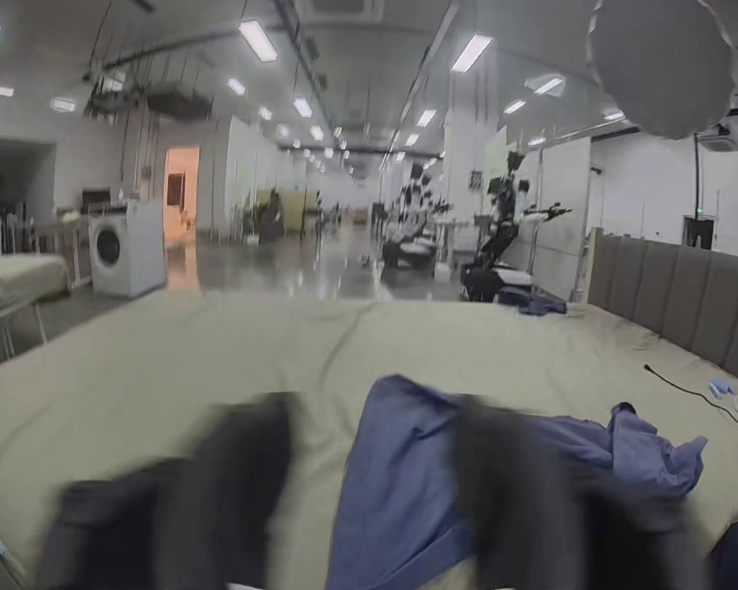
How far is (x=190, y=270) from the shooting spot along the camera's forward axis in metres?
3.621

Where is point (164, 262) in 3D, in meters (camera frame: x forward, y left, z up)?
(2.623, 2.148, 0.297)

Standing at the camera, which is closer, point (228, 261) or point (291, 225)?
point (228, 261)

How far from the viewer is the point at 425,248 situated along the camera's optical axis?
4.503m

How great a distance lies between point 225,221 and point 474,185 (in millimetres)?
5892

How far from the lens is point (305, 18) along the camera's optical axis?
8.419 ft

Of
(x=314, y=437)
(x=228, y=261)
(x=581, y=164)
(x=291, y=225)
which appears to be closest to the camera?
(x=314, y=437)

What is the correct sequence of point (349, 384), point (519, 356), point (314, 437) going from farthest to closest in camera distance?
point (519, 356)
point (349, 384)
point (314, 437)

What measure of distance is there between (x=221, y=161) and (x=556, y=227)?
7.128 metres

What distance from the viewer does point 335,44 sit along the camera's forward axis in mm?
5494

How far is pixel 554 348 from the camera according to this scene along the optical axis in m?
0.755

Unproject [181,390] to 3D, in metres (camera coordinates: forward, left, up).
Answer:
(0.478, 0.356, -0.189)

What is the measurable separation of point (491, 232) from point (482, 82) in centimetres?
510.2

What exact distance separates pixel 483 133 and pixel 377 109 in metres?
3.327

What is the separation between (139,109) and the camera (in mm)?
5013

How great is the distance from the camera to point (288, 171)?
7.331 m

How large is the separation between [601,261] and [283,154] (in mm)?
7827

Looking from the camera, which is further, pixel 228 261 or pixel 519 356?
pixel 228 261

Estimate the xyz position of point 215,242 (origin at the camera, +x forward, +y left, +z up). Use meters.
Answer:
(6.177, 3.548, 1.147)

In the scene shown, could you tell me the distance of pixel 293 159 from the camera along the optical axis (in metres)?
7.339

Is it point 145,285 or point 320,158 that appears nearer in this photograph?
point 145,285

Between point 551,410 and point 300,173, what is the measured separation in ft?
26.689

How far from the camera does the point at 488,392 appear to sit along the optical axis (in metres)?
0.558
